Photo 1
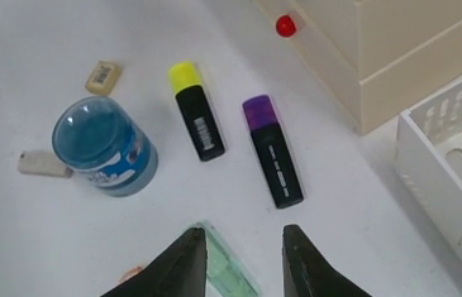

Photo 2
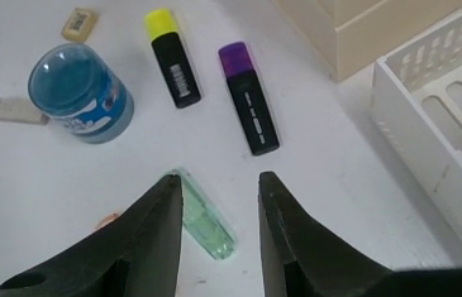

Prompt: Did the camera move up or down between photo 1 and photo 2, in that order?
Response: down

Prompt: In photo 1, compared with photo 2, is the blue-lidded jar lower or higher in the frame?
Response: lower

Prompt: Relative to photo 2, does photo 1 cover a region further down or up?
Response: up

